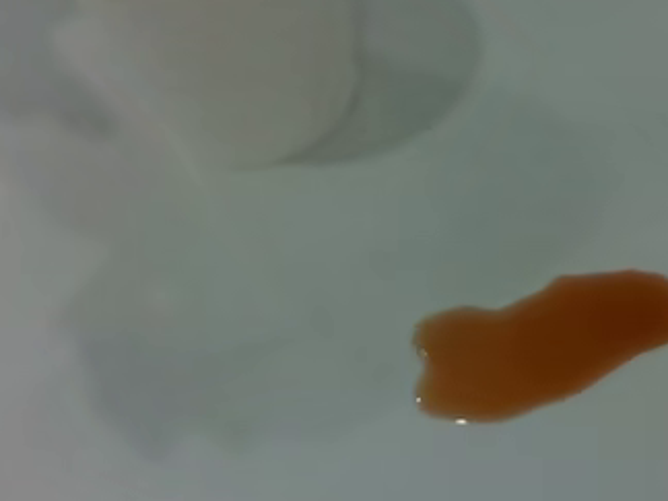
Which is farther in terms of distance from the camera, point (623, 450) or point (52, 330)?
point (52, 330)

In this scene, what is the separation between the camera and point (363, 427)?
271mm

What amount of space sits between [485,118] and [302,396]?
90 millimetres

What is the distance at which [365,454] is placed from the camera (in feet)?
0.875

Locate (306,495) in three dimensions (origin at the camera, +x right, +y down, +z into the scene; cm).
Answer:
(-0.6, 5.2, 26.3)

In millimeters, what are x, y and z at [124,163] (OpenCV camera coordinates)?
(-55, -23, 337)

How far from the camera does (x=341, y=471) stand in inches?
10.45

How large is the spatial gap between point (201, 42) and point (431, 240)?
0.230ft

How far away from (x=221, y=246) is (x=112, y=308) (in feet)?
0.099

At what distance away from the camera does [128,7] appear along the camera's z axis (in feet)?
0.924

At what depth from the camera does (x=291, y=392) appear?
0.281m

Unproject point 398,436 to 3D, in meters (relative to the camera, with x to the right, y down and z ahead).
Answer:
(0.014, 0.040, 0.268)

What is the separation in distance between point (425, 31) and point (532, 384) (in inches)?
4.68

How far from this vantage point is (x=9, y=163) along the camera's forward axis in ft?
1.137

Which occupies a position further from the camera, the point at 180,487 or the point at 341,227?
the point at 341,227

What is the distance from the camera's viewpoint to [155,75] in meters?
0.305

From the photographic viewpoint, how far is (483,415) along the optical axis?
26.6 centimetres

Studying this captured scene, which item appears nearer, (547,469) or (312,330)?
(547,469)

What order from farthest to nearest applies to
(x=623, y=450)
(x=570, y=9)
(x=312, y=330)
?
(x=570, y=9) → (x=312, y=330) → (x=623, y=450)

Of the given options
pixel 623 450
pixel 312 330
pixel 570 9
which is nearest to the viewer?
pixel 623 450

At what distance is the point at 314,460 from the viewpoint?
26.9 cm

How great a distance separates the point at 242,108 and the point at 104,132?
5.6 cm

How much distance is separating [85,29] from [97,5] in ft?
0.288
